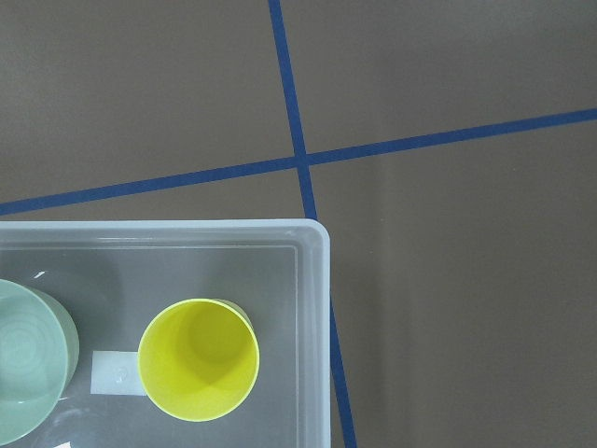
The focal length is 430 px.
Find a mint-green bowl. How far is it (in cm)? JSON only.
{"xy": [38, 331], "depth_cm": 35.1}
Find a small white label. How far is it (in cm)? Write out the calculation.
Position in the image: (115, 373)
Opposite edges: (118, 394), (119, 352)
Span in pixels = √((119 - 118)² + (394 - 352)²) = 42 px
Physical span ≈ 3.4 cm
Distance = focal length · physical span / span in pixels = 430 · 3.4 / 42 = 34.8 cm
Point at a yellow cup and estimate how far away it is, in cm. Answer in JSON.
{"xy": [198, 361], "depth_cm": 34.5}
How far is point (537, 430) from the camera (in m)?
0.36
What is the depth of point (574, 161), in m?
0.38
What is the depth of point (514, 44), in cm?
38.2
